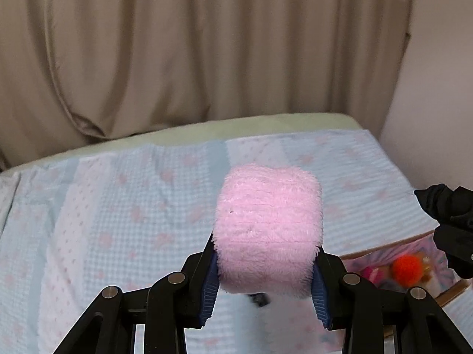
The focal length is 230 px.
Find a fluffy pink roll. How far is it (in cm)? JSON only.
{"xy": [268, 229], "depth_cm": 10.3}
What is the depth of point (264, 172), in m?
0.124
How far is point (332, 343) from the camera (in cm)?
35.3
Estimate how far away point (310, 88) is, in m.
0.907
